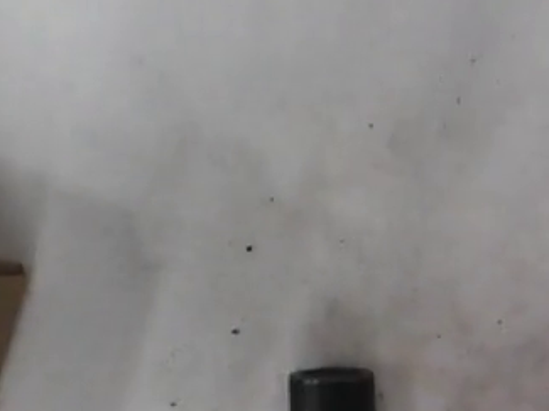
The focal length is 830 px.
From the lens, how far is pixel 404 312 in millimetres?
176

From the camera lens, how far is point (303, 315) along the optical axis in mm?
181

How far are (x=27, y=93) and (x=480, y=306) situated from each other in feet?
0.364

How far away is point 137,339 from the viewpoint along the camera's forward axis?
0.187 meters

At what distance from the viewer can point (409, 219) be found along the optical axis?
0.177 metres

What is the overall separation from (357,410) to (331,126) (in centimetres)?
6.1

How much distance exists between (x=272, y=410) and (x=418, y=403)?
0.032m

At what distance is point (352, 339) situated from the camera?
7.01 inches

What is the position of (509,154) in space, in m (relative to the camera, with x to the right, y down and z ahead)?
(0.050, -0.011, 0.174)

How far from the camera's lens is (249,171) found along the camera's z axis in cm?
18.5

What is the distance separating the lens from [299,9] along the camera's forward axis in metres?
0.185

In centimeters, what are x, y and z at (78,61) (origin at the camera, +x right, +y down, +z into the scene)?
(-4.3, -3.2, 19.3)

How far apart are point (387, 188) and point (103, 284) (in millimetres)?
67

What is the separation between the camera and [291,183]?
18.3 centimetres

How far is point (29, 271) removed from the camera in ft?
0.632

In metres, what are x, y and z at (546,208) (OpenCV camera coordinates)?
(0.057, 0.001, 0.172)

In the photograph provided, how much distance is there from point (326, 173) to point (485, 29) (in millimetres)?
46

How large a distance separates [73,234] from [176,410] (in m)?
0.045
